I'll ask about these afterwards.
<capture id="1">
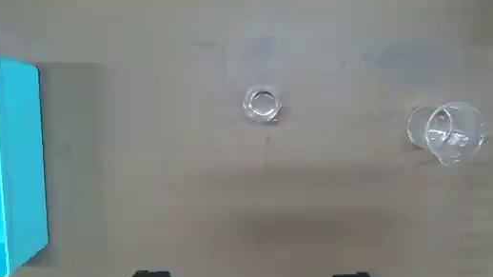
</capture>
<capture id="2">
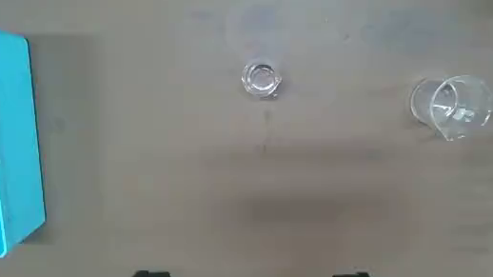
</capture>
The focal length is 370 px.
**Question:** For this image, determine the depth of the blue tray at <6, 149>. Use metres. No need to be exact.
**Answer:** ~0.52 metres

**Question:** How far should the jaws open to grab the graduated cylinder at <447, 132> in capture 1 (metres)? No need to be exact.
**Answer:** ~0.11 metres

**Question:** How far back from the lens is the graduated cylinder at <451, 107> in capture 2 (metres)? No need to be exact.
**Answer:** ~0.55 metres

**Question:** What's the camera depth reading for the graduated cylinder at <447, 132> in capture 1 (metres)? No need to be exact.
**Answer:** ~0.57 metres

